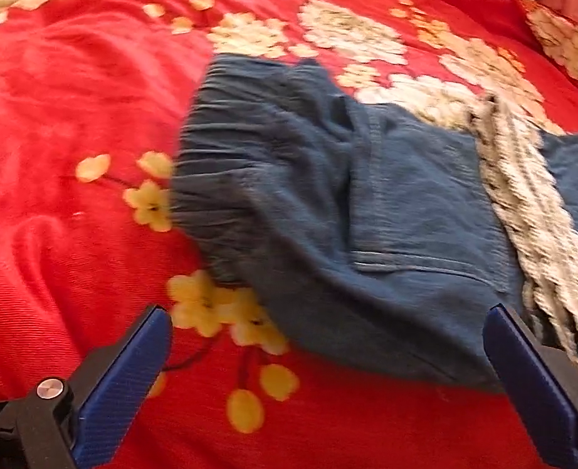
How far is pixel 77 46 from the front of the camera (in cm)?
20.4

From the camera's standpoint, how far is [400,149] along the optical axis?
7.10 inches

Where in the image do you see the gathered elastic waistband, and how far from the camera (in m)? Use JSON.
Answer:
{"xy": [214, 156], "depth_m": 0.133}

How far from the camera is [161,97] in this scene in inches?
7.63

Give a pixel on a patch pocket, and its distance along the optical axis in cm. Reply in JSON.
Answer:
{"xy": [420, 206], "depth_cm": 16.1}

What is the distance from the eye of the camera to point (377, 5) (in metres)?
0.403

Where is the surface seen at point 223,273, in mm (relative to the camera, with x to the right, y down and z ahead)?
(-25, 15, 145)

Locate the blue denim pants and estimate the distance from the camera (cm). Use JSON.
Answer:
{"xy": [389, 218], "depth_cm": 15.1}

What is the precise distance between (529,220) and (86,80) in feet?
0.889

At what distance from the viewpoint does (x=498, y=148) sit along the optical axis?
9.07 inches

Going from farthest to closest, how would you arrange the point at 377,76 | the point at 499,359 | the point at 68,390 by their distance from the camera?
the point at 377,76, the point at 499,359, the point at 68,390

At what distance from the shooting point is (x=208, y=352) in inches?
5.14

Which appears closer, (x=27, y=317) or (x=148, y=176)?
(x=27, y=317)

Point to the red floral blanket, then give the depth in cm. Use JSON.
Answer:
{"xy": [13, 193], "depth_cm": 14.1}

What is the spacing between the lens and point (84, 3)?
0.786 feet

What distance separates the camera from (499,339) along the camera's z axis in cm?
9.1

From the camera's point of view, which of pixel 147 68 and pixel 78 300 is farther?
pixel 147 68

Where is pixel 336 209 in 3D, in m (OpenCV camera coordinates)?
(0.017, -0.009, 0.136)

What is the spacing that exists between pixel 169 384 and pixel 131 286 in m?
0.039

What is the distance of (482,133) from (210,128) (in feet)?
0.644

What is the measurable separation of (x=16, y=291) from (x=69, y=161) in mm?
69
